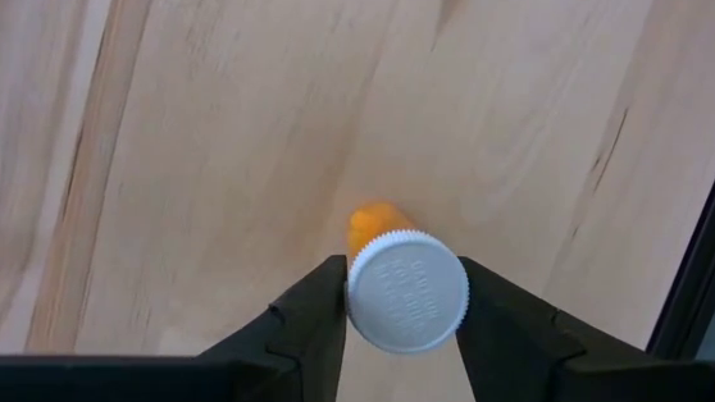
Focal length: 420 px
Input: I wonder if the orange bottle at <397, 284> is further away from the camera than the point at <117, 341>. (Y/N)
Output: N
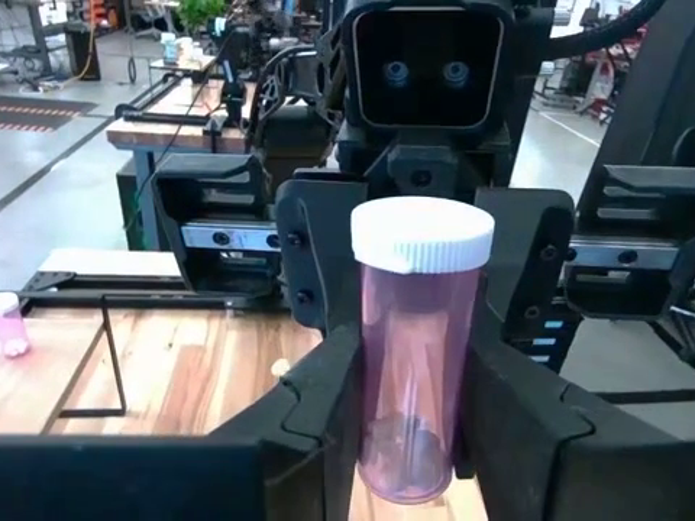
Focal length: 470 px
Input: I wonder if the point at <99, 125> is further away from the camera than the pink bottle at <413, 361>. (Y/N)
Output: Y
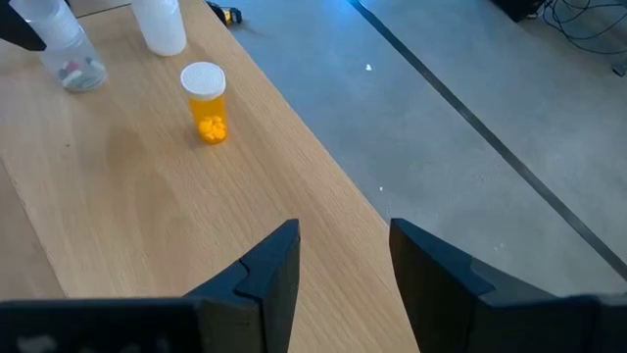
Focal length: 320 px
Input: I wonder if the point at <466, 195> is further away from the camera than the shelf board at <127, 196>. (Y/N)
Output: Y
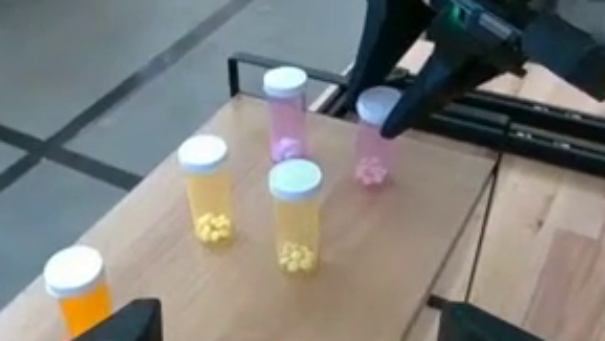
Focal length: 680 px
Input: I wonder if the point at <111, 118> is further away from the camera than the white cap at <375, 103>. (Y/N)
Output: Y
